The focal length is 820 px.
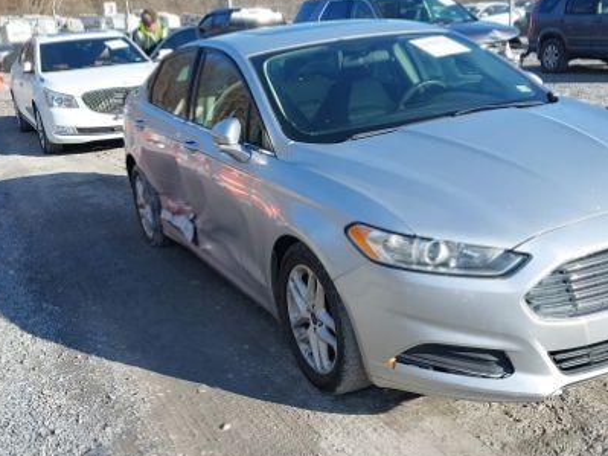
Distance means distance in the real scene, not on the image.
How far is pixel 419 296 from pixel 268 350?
157 centimetres

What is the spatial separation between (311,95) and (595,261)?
75.6 inches

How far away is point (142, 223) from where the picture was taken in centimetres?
682

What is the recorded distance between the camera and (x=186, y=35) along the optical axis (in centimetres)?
1899

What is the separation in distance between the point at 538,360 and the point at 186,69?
349 cm

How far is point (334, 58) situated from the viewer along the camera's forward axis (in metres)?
4.72

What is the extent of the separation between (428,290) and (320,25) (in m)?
2.73

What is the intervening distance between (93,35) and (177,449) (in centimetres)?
1053

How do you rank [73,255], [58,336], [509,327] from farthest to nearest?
[73,255] → [58,336] → [509,327]

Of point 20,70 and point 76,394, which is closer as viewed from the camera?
point 76,394

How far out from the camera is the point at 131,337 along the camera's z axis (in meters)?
4.90

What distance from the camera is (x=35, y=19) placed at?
41.8 metres

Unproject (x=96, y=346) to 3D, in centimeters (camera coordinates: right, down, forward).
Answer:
(-122, 70, 480)

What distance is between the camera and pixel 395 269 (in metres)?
3.25

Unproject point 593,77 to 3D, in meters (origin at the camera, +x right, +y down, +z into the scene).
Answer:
(5.81, -3.02, 16.61)

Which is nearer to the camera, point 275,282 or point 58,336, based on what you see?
point 275,282

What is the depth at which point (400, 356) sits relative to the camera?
3.36 m

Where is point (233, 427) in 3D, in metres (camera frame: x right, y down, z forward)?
(-0.33, 0.93, 3.78)

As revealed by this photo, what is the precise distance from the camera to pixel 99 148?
39.6 feet

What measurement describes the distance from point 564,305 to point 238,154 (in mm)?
1975

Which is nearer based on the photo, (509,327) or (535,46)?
(509,327)

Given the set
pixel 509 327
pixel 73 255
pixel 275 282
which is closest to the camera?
pixel 509 327

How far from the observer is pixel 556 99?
4.68m
